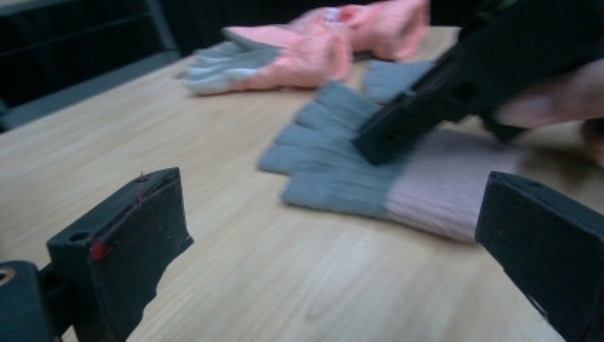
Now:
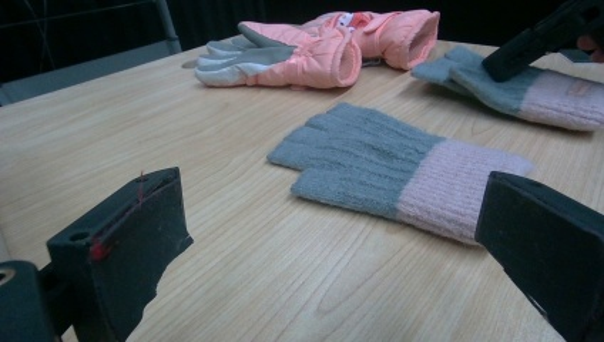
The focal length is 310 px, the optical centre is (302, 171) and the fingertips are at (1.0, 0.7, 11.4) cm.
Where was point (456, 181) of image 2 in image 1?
[446, 176]
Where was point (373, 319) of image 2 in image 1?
[365, 323]
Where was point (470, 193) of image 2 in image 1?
[462, 187]
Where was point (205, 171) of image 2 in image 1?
[197, 182]
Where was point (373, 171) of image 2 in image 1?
[362, 171]
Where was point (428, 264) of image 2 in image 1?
[419, 262]
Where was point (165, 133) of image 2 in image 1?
[159, 146]
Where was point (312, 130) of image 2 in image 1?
[301, 132]
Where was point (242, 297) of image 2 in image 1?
[233, 307]
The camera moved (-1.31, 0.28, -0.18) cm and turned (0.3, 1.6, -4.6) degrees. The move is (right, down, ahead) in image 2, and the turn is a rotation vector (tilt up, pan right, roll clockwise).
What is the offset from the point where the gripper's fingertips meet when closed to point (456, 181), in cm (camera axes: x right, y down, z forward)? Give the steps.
In image 1: (446, 176)
Lens distortion: small
Corrected for the turn = (446, 176) rotated by (-0.3, -1.6, 4.6) degrees = (435, 189)
Disparity in x = 435 - 456 = -21 px
Pixels from centre = 435 - 302 = 133 px
Depth = (focal length × move right - pixels from centre × move ahead) / disparity = (310 × (-1.31) - 133 × (-0.18)) / (-21) = (-406.1 - (-23.94)) / (-21) = -382.16 / (-21) = 18.2 cm
Right of the camera = (x - centre x) × depth / focal length = (456 - 302) × 18.2 / 310 = 9.0 cm
Down from the camera = (y - centre y) × depth / focal length = (181 - 171) × 18.2 / 310 = 0.6 cm
Offset = (right, down, depth) - fingertips = (9.0, 0.6, 18.2) - (1.0, 0.7, 11.4) = (8.0, -0.1, 6.8) cm
Would closing now pinch that exact spot? no
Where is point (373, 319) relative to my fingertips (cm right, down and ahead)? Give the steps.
In image 1: (365, 323)
Lens distortion: small
Corrected for the turn = (365, 323) rotated by (-0.3, -1.6, 4.6) degrees = (344, 329)
Disparity in x = 344 - 373 = -29 px
Pixels from centre = 344 - 302 = 42 px
Depth = (focal length × move right - pixels from centre × move ahead) / disparity = (310 × (-1.31) - 42 × (-0.18)) / (-29) = (-406.1 - (-7.56)) / (-29) = -398.54 / (-29) = 13.7 cm
Right of the camera = (x - centre x) × depth / focal length = (373 - 302) × 13.7 / 310 = 3.1 cm
Down from the camera = (y - centre y) × depth / focal length = (319 - 171) × 13.7 / 310 = 6.5 cm
Offset = (right, down, depth) - fingertips = (3.1, 6.5, 13.7) - (1.0, 0.7, 11.4) = (2.1, 5.8, 2.3) cm
Would closing now pinch that exact spot? no
